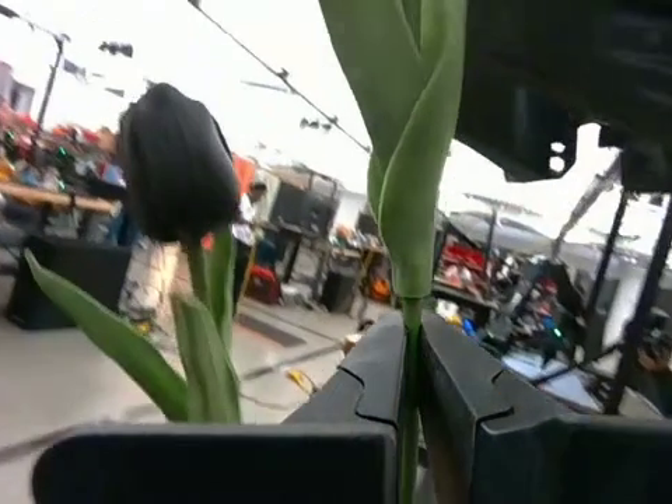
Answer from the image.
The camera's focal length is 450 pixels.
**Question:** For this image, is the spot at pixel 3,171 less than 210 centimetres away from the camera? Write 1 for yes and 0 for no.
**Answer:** 0

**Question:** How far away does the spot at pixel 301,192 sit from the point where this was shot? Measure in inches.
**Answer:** 227.1 inches

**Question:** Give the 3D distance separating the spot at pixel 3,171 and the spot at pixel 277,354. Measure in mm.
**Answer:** 2230 millimetres

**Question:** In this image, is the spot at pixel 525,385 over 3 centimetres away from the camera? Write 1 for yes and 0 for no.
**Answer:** 1

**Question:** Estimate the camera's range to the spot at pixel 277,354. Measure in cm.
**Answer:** 368.0 centimetres

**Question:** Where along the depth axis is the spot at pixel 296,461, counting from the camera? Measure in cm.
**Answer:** 3.5 centimetres

